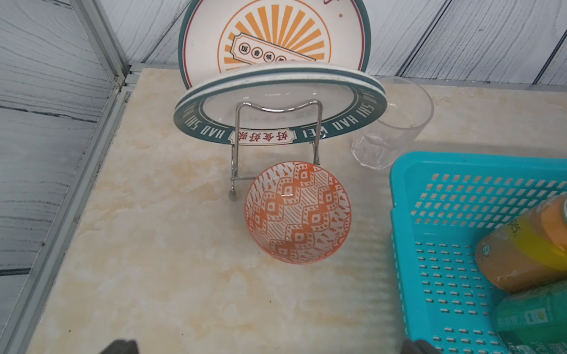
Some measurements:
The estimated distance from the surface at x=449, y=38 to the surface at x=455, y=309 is 0.376 meters.
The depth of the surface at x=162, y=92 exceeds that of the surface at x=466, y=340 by 0.145 meters.
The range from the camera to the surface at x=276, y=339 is 0.292 meters.
